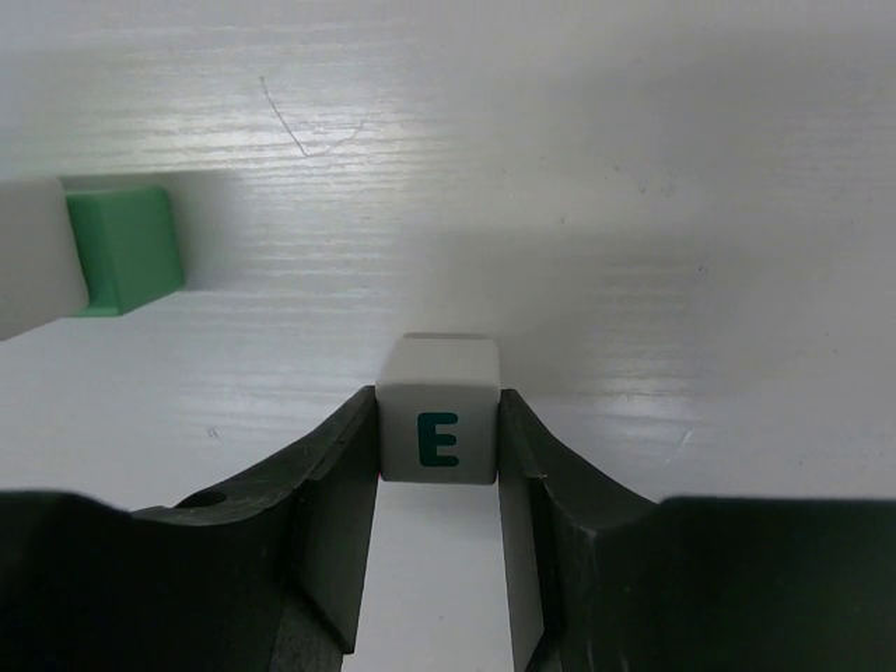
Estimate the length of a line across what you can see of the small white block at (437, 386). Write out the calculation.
Actual span: about 4.1 cm
Edges: (435, 482), (439, 335)
Apparent span = sqrt((439 - 435)^2 + (482 - 335)^2) = 147 px
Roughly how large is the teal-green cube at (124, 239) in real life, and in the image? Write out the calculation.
Actual span: about 3.0 cm
Edges: (119, 189), (133, 308)
Apparent span = sqrt((133 - 119)^2 + (308 - 189)^2) = 120 px
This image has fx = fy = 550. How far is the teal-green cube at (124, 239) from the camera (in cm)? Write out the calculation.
Depth = focal length * actual span / apparent span = 550 * 3.0 / 120 = 13.8 cm
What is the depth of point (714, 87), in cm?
13.6
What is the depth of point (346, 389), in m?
0.167
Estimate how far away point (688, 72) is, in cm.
13.5
